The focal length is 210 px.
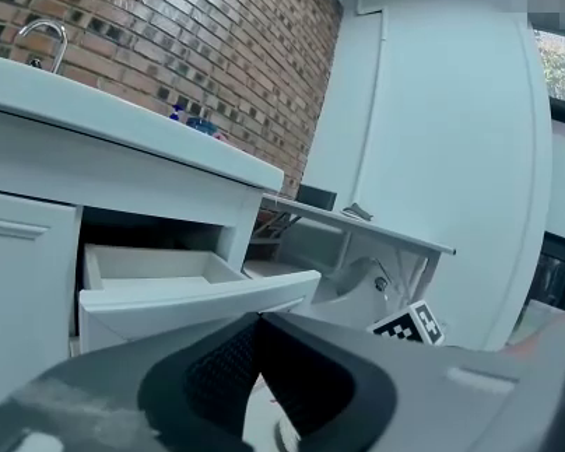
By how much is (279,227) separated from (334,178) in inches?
18.48

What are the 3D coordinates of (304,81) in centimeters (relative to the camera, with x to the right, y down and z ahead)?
(15.6, -87.0, 112.1)

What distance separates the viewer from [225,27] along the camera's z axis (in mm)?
649

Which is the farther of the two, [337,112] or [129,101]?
[337,112]

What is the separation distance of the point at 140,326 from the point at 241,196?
32.7cm

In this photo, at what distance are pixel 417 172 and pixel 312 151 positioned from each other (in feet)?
2.14

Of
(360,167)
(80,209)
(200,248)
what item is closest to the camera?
(80,209)

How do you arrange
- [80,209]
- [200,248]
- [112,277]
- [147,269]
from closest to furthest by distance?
1. [80,209]
2. [112,277]
3. [147,269]
4. [200,248]

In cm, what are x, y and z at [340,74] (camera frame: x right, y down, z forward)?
(43.9, -103.9, 125.9)

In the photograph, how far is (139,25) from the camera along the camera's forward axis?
0.42 meters

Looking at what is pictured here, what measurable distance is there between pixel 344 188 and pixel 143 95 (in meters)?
1.12

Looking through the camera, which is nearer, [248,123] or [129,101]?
[129,101]

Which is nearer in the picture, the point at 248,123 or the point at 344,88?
the point at 248,123

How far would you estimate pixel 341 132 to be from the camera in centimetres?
126.4

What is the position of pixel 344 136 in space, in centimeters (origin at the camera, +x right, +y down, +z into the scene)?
(40.5, -55.6, 125.6)

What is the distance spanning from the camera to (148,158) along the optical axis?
25.8 centimetres

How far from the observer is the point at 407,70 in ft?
3.36

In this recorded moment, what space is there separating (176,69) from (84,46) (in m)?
0.33

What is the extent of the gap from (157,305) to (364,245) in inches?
45.20

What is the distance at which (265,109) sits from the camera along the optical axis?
0.97 meters

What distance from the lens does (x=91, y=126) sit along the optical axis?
0.535ft

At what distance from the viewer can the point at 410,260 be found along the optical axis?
866 millimetres

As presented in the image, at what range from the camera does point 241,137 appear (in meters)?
0.92
